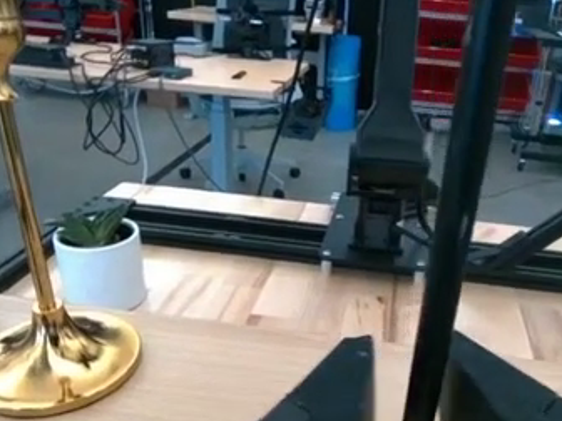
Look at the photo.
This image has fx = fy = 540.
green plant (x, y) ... [101, 259]
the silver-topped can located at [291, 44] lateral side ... Silver-topped can not found
